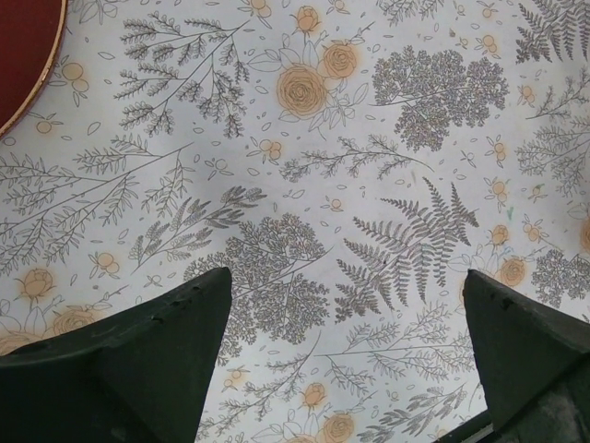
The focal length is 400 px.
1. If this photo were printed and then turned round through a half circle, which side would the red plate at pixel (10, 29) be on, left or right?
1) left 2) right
2
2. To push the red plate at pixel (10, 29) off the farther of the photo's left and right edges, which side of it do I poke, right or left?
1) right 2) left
2
